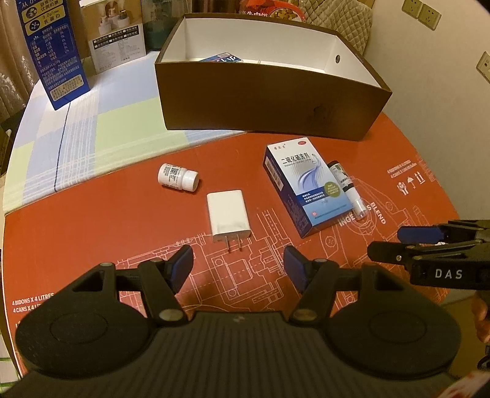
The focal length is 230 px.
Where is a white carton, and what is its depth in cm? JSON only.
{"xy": [119, 39], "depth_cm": 37.5}
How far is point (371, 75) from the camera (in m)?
0.307
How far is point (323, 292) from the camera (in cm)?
7.3
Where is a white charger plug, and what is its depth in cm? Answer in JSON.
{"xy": [227, 215], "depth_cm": 24.6}
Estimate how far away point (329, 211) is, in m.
0.245
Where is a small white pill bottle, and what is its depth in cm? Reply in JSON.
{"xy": [178, 177], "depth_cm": 26.9}
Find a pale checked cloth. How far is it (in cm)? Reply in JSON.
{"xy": [76, 128], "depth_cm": 32.2}
